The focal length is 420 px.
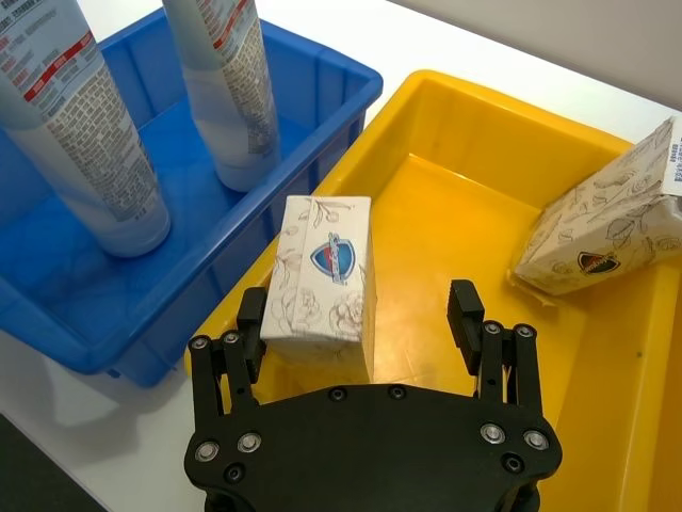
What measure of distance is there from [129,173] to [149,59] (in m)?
0.127

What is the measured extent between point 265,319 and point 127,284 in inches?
5.89

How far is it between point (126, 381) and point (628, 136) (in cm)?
41.0

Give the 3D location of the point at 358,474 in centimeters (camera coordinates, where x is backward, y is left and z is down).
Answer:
(-9.6, -0.4, 5.1)

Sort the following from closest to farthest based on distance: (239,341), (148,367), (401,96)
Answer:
(239,341), (148,367), (401,96)

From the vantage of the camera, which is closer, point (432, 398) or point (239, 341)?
point (432, 398)

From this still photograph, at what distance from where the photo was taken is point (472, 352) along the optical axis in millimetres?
154

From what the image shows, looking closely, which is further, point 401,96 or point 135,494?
point 401,96

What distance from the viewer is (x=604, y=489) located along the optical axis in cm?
15.9

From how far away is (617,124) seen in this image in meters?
0.350

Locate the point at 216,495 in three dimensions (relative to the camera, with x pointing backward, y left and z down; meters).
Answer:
(-0.099, 0.030, 0.057)

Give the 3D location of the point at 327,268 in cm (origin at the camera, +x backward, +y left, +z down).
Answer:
(-14.5, 0.5, 0.5)

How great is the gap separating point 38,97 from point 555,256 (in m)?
0.257

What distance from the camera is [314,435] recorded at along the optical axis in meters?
0.106

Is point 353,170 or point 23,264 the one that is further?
point 23,264

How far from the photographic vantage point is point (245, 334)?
15.6 cm

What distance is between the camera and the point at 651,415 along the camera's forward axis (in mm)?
163

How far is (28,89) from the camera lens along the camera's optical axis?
0.537ft

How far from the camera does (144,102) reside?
313 mm

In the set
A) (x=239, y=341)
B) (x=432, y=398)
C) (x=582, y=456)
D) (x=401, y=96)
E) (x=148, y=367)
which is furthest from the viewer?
(x=401, y=96)

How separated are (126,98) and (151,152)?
0.040 m

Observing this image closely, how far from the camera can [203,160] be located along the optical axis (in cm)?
30.8
